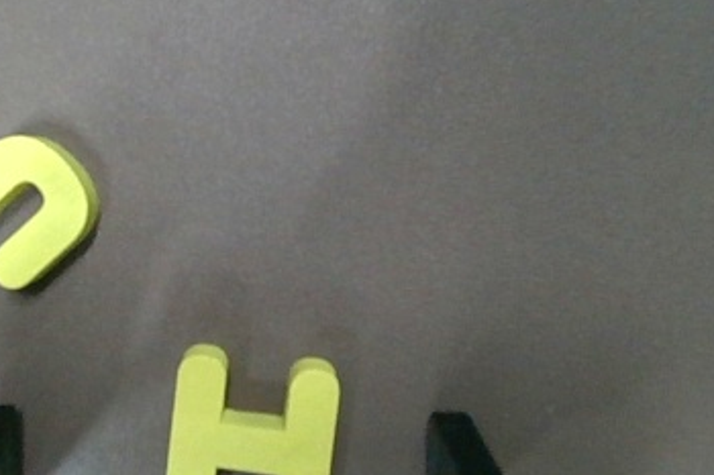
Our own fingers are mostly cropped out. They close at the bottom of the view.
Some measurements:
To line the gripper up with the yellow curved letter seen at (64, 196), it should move 3 cm to the left and 6 cm up.
